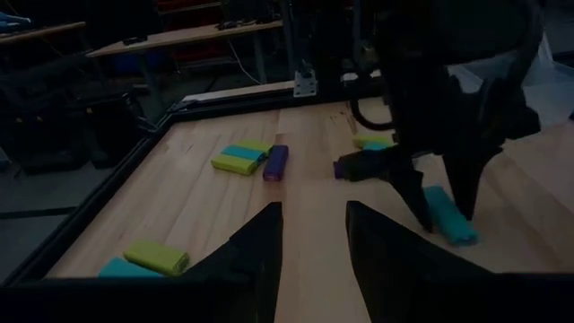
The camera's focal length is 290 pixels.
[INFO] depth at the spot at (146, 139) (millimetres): 572
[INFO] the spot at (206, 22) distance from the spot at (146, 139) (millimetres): 3325
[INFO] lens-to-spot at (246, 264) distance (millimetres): 61
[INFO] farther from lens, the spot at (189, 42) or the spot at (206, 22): spot at (206, 22)
